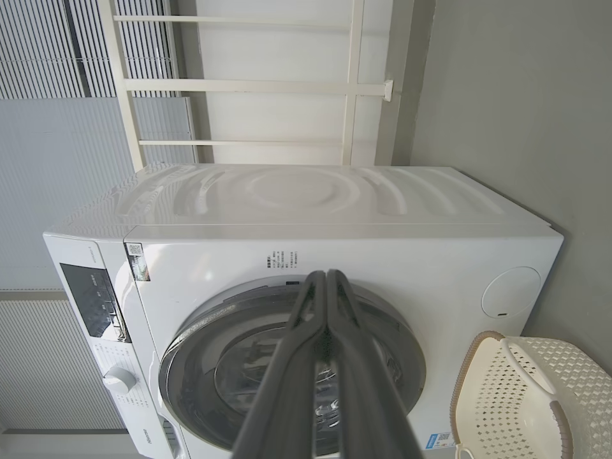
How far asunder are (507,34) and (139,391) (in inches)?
38.52

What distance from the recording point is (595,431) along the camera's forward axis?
324 mm

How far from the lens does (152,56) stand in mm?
1062

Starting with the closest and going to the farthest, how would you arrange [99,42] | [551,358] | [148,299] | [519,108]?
[551,358], [148,299], [519,108], [99,42]

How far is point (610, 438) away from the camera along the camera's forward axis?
33.1 cm

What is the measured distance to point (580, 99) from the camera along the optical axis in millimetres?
461

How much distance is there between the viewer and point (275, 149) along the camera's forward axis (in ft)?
4.059

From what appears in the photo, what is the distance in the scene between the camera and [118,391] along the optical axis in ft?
1.719

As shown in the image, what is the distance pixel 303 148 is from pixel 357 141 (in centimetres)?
22.1

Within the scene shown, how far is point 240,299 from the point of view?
43.4 centimetres

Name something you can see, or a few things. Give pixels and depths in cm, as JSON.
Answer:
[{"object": "white railing", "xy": [254, 85], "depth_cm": 110.1}]

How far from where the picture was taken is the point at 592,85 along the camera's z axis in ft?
1.434

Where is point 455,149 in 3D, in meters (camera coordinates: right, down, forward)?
(0.412, -0.220, 0.846)

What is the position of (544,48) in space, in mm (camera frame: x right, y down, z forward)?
(421, -321, 524)

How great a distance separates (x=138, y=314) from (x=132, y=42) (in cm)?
98.3

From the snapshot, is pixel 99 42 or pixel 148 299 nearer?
pixel 148 299

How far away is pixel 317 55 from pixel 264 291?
97.9 cm

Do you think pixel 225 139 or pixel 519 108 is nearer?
pixel 519 108
